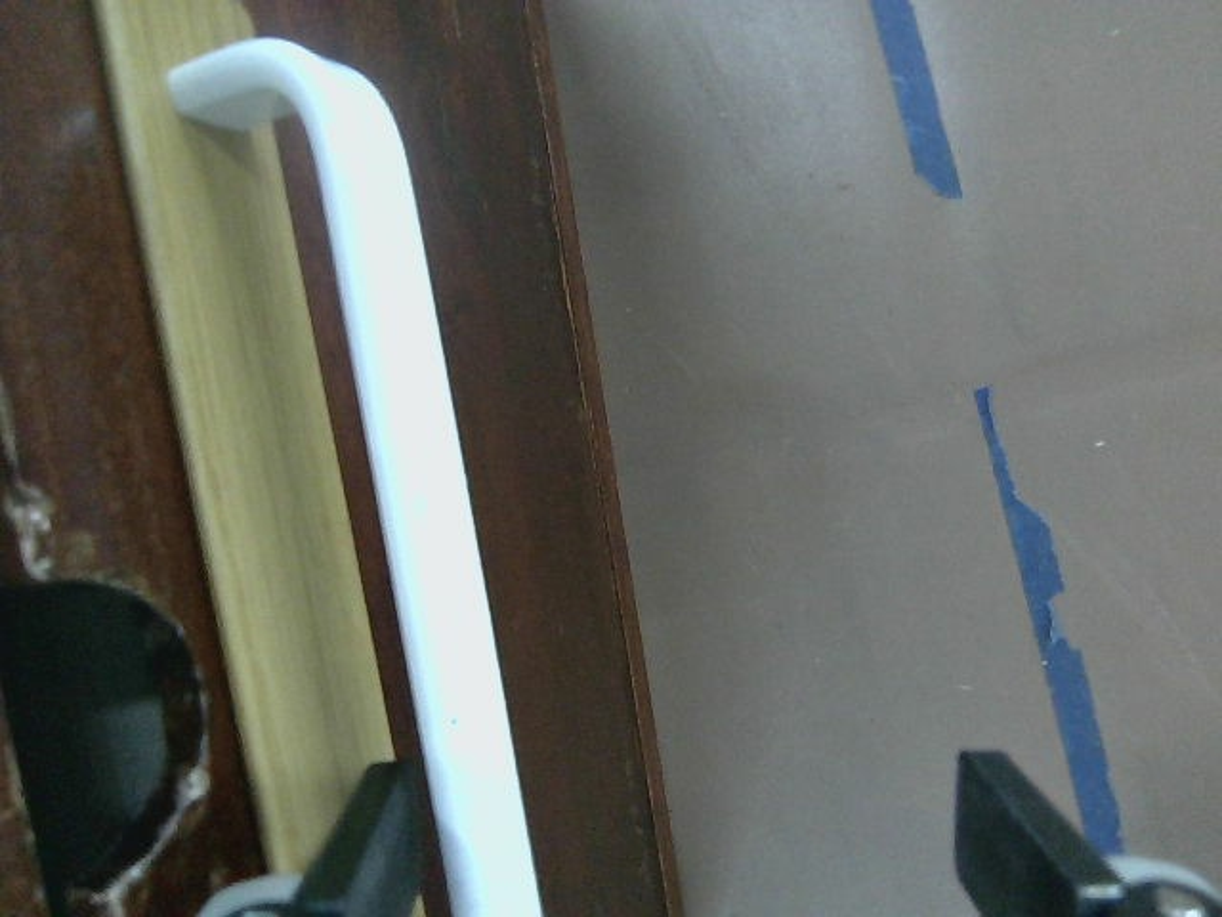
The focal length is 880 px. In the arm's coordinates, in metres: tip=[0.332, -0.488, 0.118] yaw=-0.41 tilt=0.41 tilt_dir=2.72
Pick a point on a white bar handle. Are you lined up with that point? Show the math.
White bar handle: at (256, 81)
Going straight down, the gripper lands at: (810, 616)
Error right in the image ≈ -0.046 m
Error up in the image ≈ 0.116 m
Image right, in the arm's axes = (cos(yaw), sin(yaw)) = (cos(-0.41), sin(-0.41)) = (0.917, -0.399)
Image up, in the arm's axes = (-sin(yaw), cos(yaw)) = (0.399, 0.917)
Move = error right · image right + error up · image up = -0.046 · (0.917, -0.399) + 0.116 · (0.399, 0.917) = (0.004, 0.125) m
Target = tip + move = (0.332, -0.488) + (0.004, 0.125) = (0.336, -0.363) m
Length of the move = √(0.004² + 0.125²) = 0.125 m
Lined up (within 0.02 m)? 0.125 ≥ 0.02, so no
